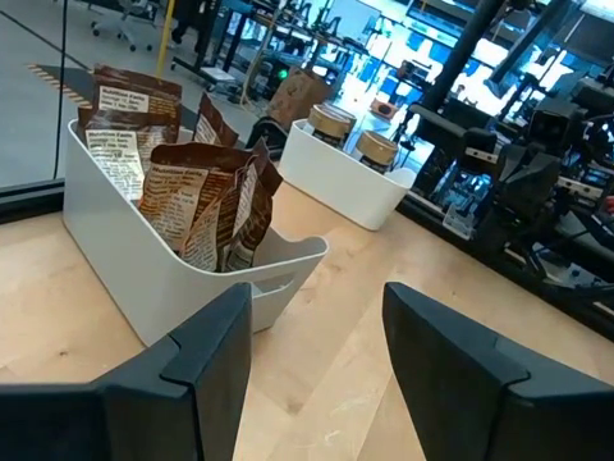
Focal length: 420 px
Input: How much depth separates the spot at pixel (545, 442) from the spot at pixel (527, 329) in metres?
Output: 0.507 metres.
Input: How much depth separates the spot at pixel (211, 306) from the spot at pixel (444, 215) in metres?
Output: 0.677 metres.
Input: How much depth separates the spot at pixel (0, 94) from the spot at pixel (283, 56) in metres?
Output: 1.731 metres.
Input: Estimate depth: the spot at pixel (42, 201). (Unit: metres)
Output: 0.318 metres.
